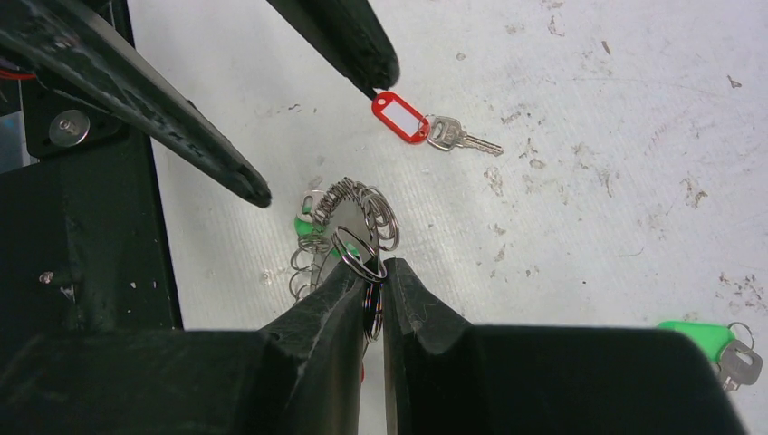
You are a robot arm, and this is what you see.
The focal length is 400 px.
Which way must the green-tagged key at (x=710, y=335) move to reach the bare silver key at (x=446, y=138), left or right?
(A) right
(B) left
B
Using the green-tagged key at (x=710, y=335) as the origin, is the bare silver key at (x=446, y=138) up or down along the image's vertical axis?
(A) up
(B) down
A
